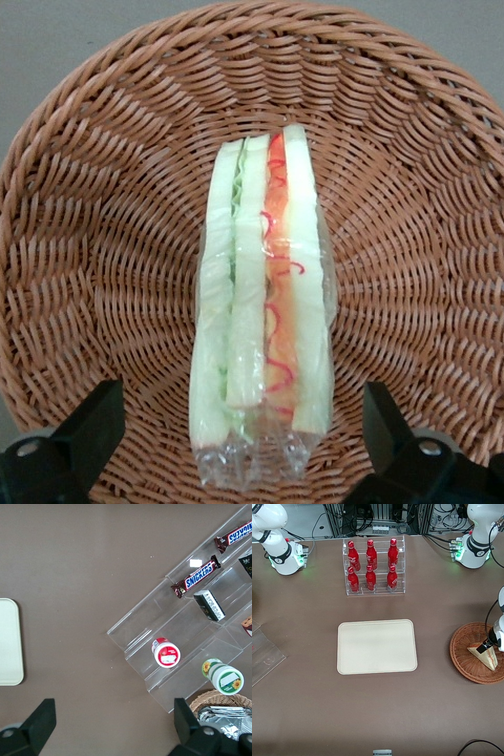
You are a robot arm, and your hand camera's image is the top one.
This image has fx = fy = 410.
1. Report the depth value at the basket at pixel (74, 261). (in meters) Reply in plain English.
It's 0.248 metres away.
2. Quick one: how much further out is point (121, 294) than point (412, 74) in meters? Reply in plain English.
I'd say 0.072 metres.
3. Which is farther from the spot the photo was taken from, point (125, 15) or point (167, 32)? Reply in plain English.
My answer is point (125, 15).
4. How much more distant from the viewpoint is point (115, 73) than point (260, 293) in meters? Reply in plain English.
It's 0.040 metres farther away.
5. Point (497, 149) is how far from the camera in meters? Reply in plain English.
Approximately 0.181 metres.
